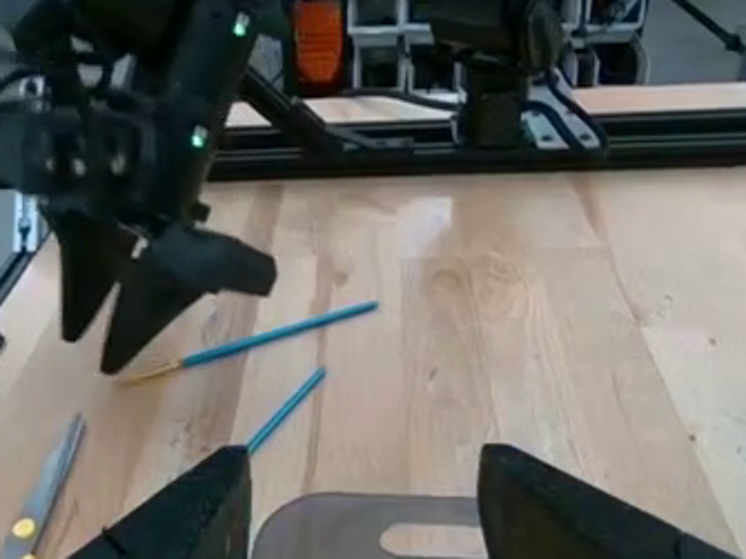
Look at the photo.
Operator: the thin brush at pixel (x=357, y=310) less than 0.2 m from the end effector fingertips
Robot: no
